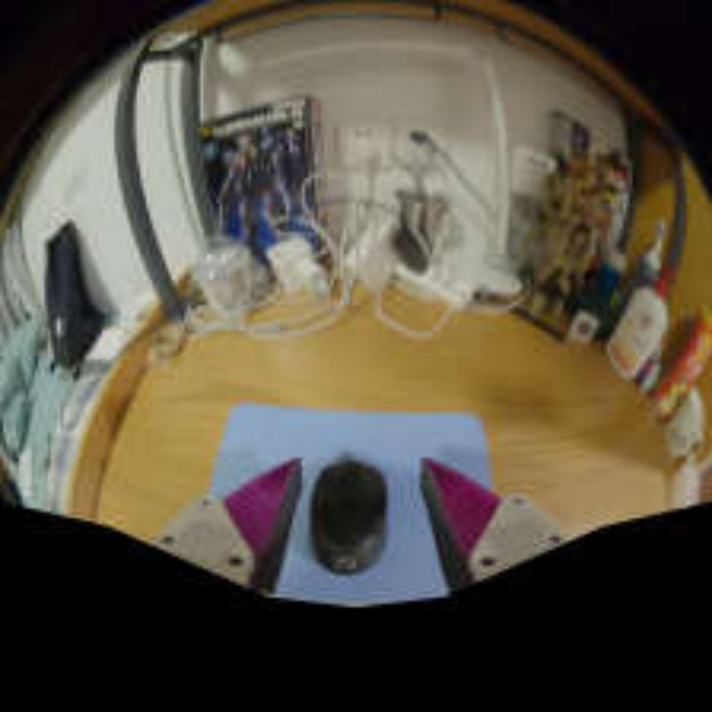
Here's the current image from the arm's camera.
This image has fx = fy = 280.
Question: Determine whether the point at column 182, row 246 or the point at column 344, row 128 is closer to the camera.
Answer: point at column 344, row 128

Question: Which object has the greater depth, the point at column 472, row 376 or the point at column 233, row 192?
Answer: point at column 233, row 192

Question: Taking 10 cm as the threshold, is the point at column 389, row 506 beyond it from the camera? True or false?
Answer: True.

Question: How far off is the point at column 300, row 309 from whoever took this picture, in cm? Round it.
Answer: 39

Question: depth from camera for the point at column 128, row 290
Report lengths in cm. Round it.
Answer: 62

